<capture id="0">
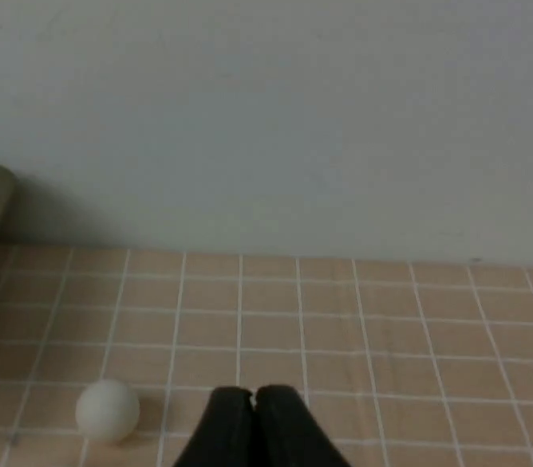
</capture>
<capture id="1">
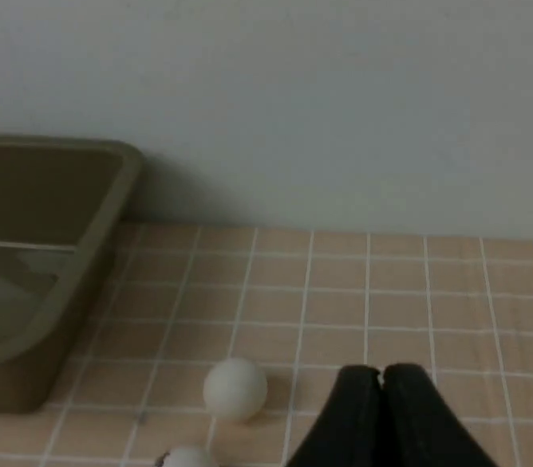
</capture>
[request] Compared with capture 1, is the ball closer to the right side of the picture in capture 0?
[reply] no
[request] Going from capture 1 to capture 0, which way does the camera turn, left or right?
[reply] right
